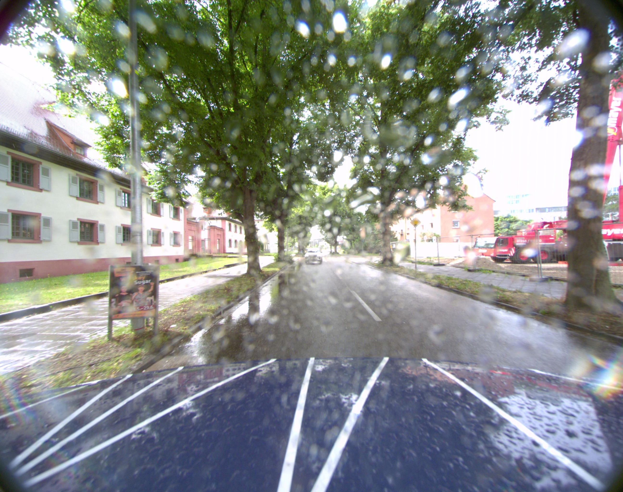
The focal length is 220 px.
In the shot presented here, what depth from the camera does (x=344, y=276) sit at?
12469 millimetres

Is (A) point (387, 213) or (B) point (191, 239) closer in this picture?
(A) point (387, 213)

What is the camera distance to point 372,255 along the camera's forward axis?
139 feet

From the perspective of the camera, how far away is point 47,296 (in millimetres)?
6685

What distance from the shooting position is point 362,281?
34.8ft

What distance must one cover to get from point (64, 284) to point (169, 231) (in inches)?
604

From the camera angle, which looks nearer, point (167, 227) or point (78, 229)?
point (78, 229)

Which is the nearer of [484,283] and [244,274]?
[484,283]

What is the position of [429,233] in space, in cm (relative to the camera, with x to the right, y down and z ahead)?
(2014, -265, 3764)

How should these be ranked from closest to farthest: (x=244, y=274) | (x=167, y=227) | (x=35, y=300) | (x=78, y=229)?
(x=35, y=300) → (x=244, y=274) → (x=78, y=229) → (x=167, y=227)

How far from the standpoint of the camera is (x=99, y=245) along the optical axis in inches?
617

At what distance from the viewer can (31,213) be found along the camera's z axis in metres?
11.9

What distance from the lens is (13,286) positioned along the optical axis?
30.9 ft

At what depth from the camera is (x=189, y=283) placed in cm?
996

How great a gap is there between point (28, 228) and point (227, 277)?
11488 millimetres

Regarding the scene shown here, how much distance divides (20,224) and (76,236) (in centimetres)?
251

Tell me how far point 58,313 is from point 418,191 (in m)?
16.9

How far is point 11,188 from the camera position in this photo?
11.1 metres

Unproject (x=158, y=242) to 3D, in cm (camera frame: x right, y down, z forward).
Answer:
(-1540, -59, 2177)

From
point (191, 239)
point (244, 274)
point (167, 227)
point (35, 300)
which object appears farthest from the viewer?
point (191, 239)

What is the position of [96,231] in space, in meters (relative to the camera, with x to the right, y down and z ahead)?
(-15.30, -1.20, 15.47)

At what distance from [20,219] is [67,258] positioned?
3.25m

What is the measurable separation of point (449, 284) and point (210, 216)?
37.6 m
